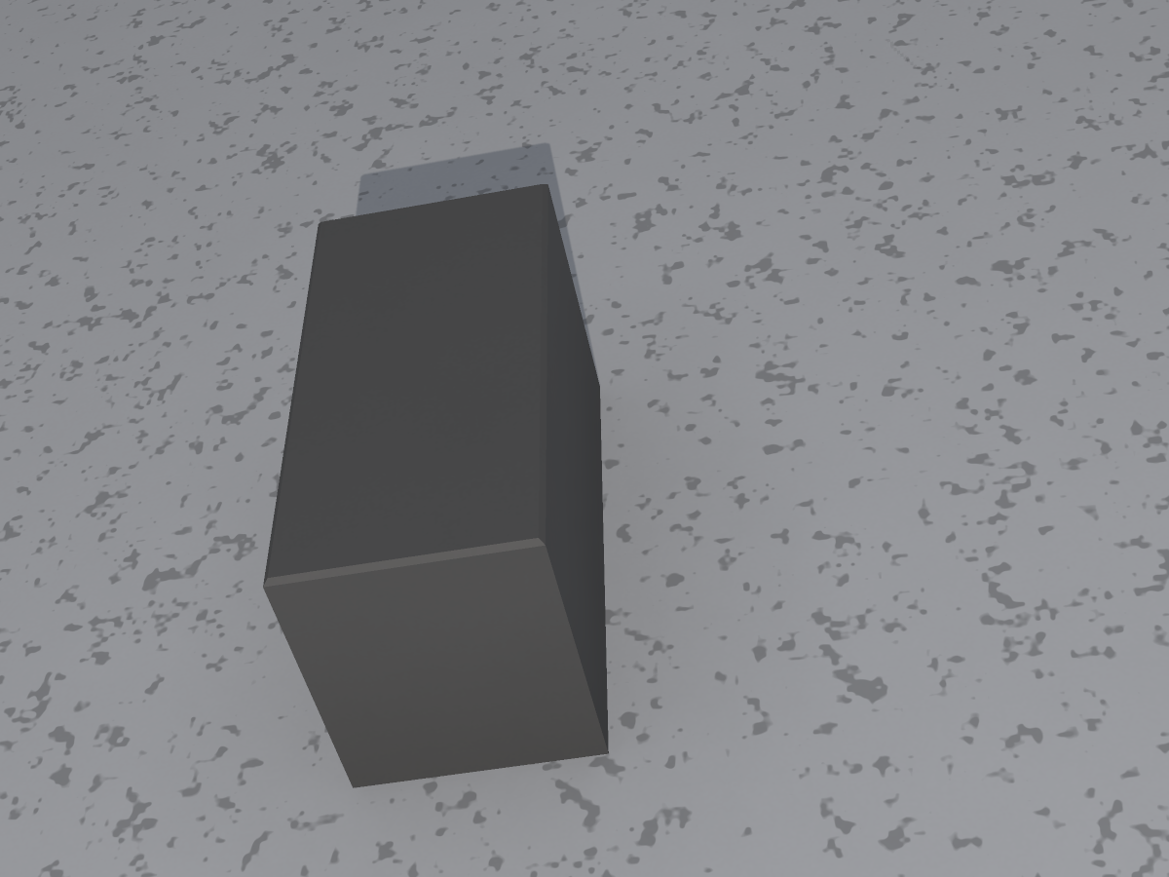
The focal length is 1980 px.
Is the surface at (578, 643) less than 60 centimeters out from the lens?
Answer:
yes
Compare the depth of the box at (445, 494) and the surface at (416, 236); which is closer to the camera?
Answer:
box at (445, 494)
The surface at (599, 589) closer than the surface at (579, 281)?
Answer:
yes
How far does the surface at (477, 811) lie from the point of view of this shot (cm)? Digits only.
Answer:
29.0
